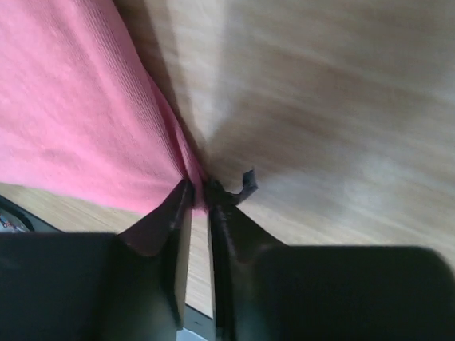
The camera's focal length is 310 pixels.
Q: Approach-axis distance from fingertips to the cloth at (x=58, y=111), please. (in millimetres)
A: 30 millimetres.
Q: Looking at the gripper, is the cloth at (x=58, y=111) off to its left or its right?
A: Left.
